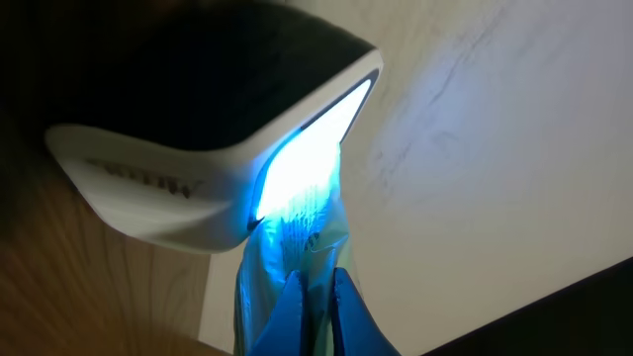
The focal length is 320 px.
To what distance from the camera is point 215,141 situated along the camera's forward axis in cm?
9.6

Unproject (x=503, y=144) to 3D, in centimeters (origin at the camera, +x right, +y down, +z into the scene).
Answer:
(13.7, -2.3, 22.9)

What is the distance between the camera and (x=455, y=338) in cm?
43.2

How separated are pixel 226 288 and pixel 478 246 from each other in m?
0.416

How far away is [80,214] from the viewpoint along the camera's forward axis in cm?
13.5

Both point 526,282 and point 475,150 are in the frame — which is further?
point 526,282

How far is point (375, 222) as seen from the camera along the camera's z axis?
323 mm

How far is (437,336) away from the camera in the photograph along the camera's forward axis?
1.450ft

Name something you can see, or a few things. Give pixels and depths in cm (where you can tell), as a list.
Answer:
- scanner (149, 183): 10.2 cm
- pale packet (282, 248)

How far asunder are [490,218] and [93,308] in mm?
298

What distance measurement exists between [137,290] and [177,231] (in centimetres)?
15.0

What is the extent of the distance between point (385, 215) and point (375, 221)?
0.047 feet

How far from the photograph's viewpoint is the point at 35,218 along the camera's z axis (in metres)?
0.111

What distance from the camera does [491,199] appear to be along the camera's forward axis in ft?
0.862

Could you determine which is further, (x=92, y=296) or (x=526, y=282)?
(x=526, y=282)

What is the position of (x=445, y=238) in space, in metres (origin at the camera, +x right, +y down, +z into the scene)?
(0.128, 0.060, 0.309)

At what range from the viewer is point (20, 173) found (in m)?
0.097

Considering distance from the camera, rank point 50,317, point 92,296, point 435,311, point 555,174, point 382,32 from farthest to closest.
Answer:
point 435,311, point 555,174, point 382,32, point 92,296, point 50,317
